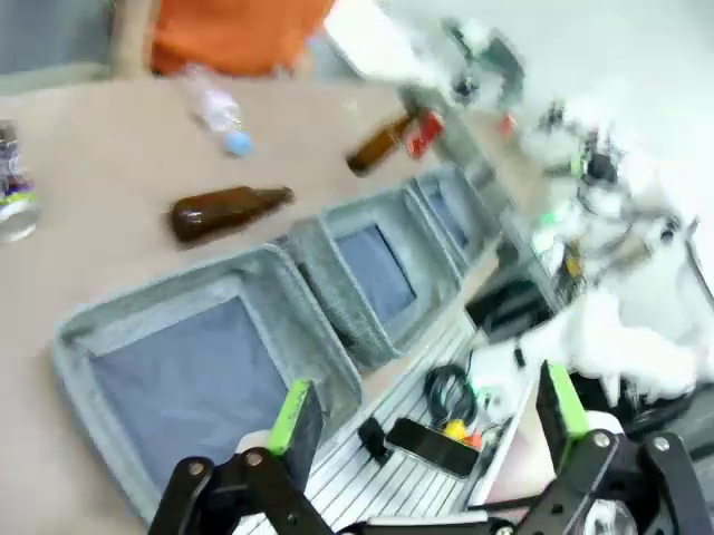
Question: What's the depth of pixel (108,100) in this frame, in millimetres? Roughly is fine.
Answer: 462 mm

Question: Report the depth value at pixel (402,13). (in millimetres) Roughly is fine.
Answer: 3040 mm

Question: Give the range difference of pixel (339,486) relative to pixel (144,361). (in millimetres) Roughly is fine.
Answer: 252 mm

